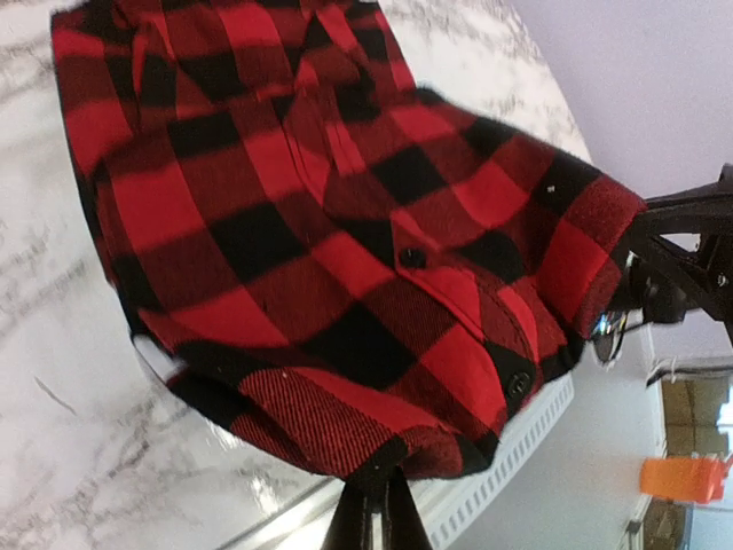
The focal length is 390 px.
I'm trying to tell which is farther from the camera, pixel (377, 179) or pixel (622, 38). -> Pixel (622, 38)
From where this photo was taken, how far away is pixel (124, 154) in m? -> 0.172 m
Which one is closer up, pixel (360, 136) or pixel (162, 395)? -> Pixel (162, 395)
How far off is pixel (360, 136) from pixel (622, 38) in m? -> 0.527 m
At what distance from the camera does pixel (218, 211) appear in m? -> 0.192 m
